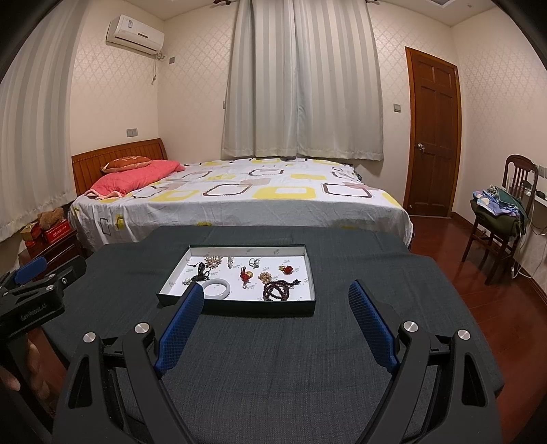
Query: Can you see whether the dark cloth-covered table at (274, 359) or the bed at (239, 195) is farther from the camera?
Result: the bed
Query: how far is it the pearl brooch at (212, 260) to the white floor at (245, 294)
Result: 0.161 m
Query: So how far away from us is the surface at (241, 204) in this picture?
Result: 0.811 m
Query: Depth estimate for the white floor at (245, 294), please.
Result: 0.431 m
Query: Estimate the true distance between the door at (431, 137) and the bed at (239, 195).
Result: 2.311 m
